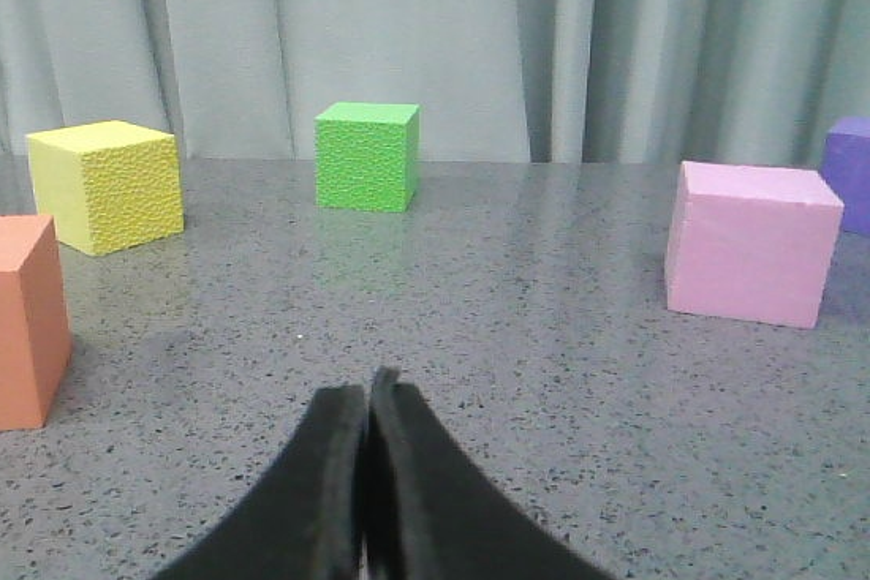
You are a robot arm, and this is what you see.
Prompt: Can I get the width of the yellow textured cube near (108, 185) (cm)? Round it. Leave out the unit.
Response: 8

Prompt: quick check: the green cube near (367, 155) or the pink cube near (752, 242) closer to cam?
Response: pink cube

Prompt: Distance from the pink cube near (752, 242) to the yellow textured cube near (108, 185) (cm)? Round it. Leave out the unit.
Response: 33

